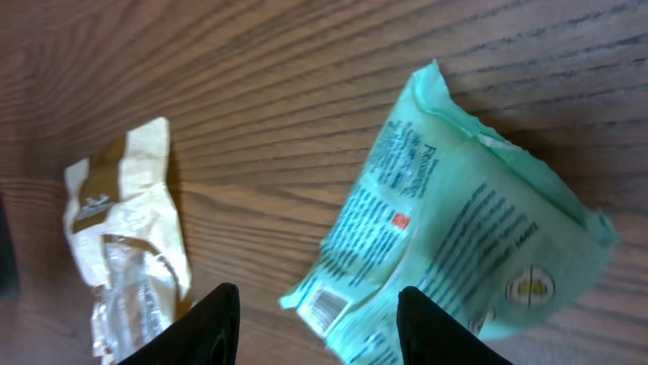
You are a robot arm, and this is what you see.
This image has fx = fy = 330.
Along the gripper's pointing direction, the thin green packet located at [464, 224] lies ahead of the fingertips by 1.3 centimeters.
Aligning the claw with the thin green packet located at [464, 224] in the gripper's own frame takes 4.3 centimeters to the right and 1.8 centimeters up.
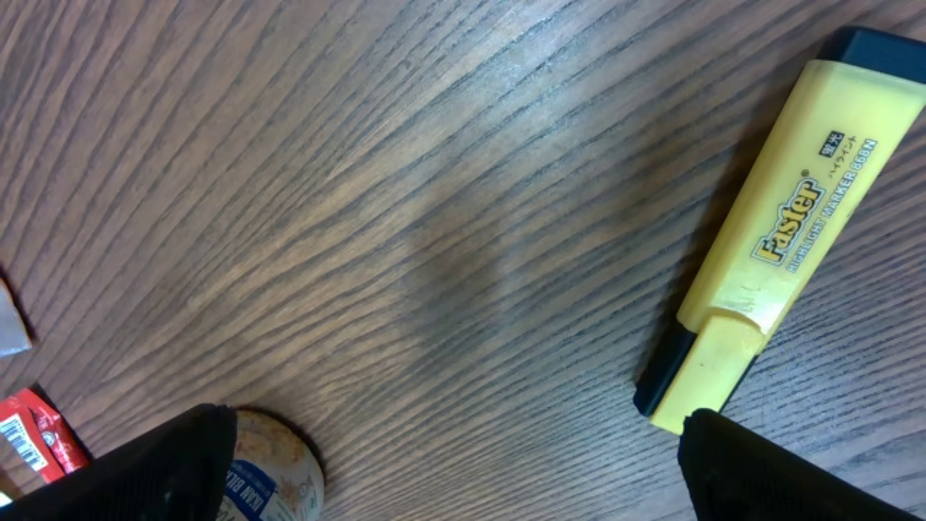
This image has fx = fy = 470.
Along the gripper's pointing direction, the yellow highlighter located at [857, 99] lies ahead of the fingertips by 4.0 centimeters.
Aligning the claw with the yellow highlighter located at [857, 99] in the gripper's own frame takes 9.0 centimeters to the right and 6.0 centimeters up.
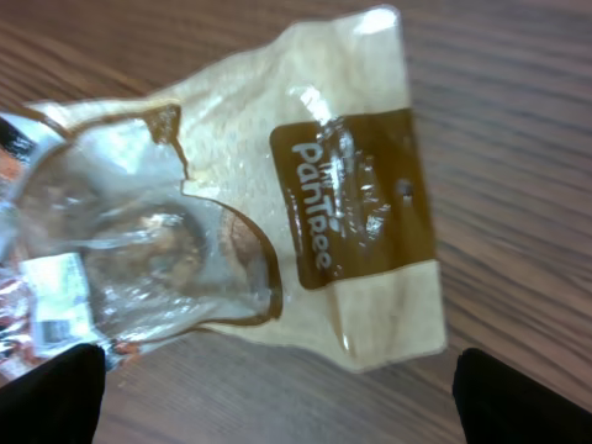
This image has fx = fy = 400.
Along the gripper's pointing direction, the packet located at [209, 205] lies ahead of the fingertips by 10.9 centimeters.
